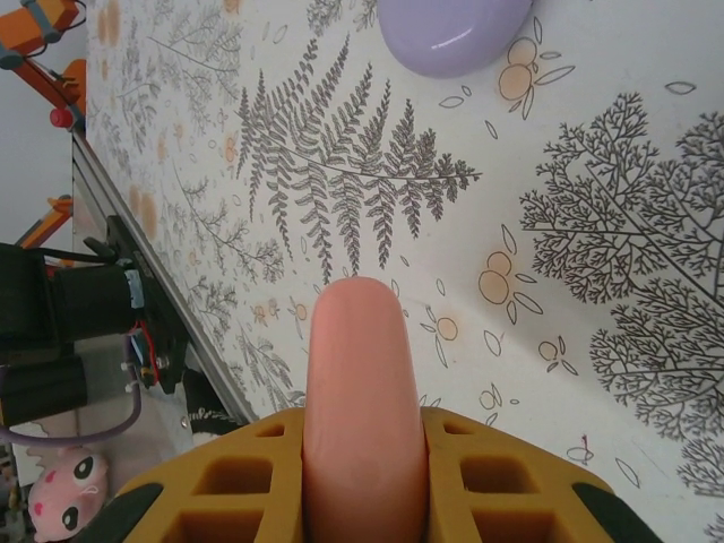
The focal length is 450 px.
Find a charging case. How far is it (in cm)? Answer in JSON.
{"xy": [360, 372], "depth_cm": 7.9}
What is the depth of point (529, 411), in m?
0.133
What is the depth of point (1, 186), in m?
0.564
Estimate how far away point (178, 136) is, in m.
0.314
